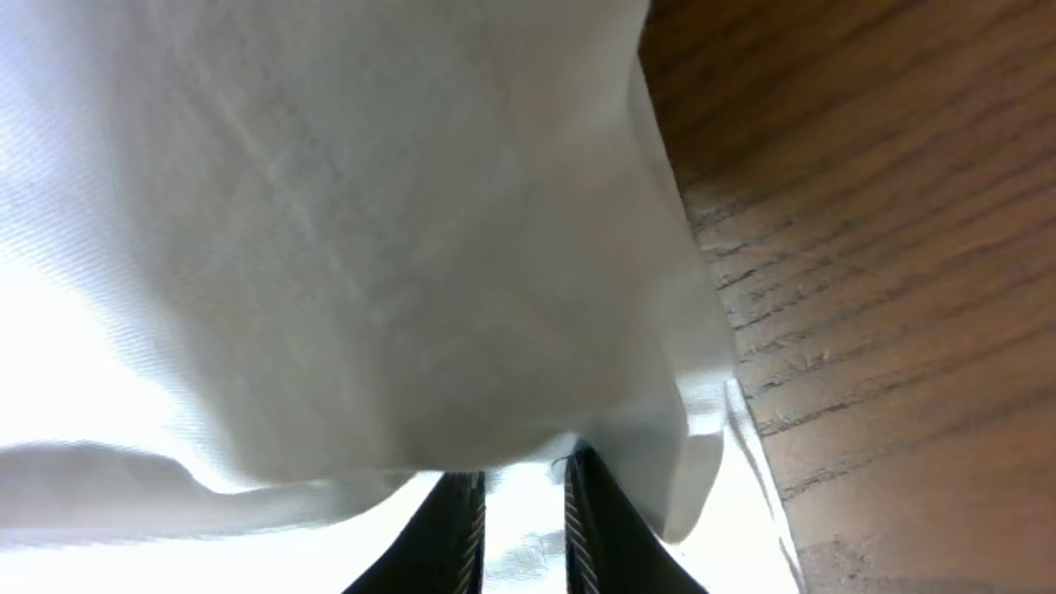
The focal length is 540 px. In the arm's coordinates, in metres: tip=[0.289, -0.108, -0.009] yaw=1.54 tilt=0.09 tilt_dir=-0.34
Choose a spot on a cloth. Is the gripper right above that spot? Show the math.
Cloth: pixel (353, 278)
Going straight down, the gripper lands at: (522, 476)
Gap right in the picture ≈ -0.024 m
Gap up in the picture ≈ 0.040 m
Picture right, in the arm's axes = (cos(yaw), sin(yaw)) = (cos(1.54), sin(1.54)) = (0.031, 1.000)
Picture up, in the arm's axes = (-sin(yaw), cos(yaw)) = (-1.000, 0.031)
Move = gap right * picture right + gap up * picture up = -0.024 * (0.031, 1.000) + 0.040 * (-1.000, 0.031) = (-0.041, -0.023) m
New position = tip + move = (0.289, -0.108) + (-0.041, -0.023) = (0.248, -0.131) m
Distance to move = sqrt((-0.041)^2 + (-0.023)^2) = 0.047 m
Lined up (within 0.02 m)? 0.047 >= 0.02, so no
